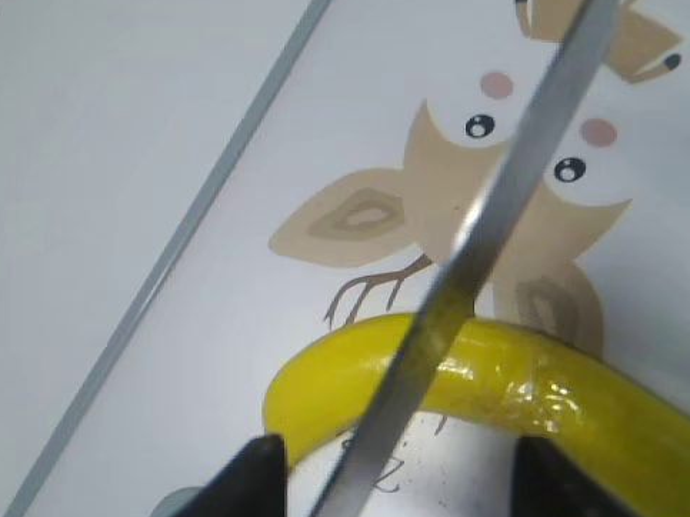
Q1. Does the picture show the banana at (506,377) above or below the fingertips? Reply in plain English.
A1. The banana at (506,377) appears above the fingertips in the picture.

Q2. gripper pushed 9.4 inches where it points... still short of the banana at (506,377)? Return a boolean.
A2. false

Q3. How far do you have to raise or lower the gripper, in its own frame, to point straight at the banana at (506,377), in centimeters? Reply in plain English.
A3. For the arm to point straight at the banana at (506,377), its up/down shift in the gripper's frame is 3.6 centimeters down.

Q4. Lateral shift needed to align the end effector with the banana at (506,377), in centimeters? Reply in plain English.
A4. The left-right offset of the banana at (506,377) with respect to the end effector is 3.9 centimeters right.

